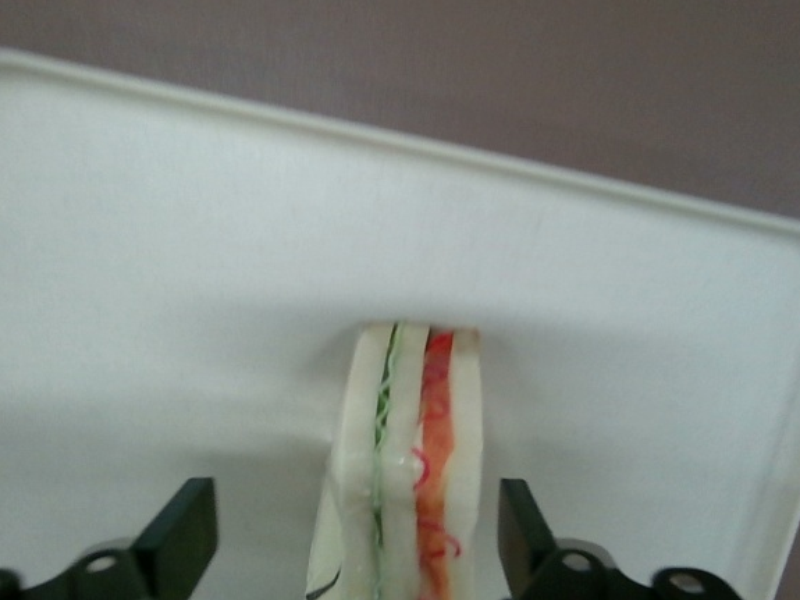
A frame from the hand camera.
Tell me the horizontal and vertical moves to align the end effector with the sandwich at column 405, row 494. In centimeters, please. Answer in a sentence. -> Shift it 1.3 cm right and 0.2 cm down.
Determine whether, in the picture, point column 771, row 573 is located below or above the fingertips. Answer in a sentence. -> In the picture, point column 771, row 573 is below the fingertips.
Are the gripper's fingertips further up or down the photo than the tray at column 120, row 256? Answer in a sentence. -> The gripper's fingertips are further down in the photo.
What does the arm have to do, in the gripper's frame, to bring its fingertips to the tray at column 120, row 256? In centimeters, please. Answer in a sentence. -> 9.7 cm left, 6.8 cm up and 5.8 cm forward to get there.
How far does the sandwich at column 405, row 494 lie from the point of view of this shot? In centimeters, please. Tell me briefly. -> Roughly 16.6 cm.
